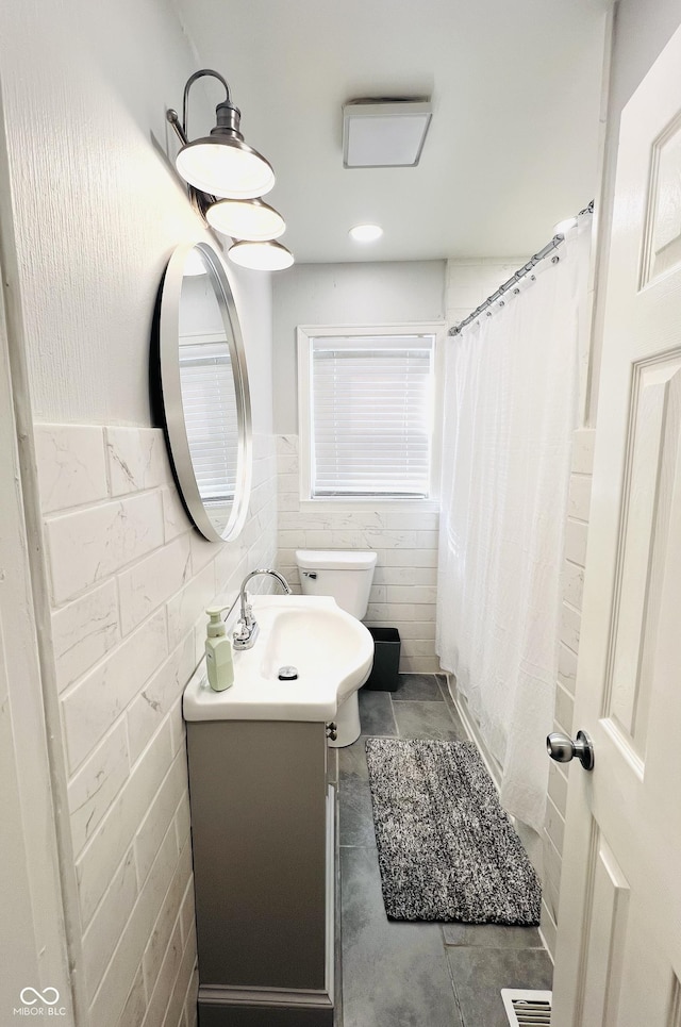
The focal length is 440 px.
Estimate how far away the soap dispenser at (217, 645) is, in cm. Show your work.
Edges: (216, 607), (220, 692)
Physical size ~ 19.4 cm
Size in pixels = sqrt((220 - 216)**2 + (692 - 607)**2) = 85 px
Distance = focal length * physical size / size in pixels = 440 * 19.4 / 85 = 100.4 cm
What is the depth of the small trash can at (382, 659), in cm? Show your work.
Edges: (386, 627), (381, 692)
Physical size ~ 37.6 cm
Size in pixels = sqrt((386 - 381)**2 + (692 - 627)**2) = 65 px
Distance = focal length * physical size / size in pixels = 440 * 37.6 / 65 = 254.5 cm
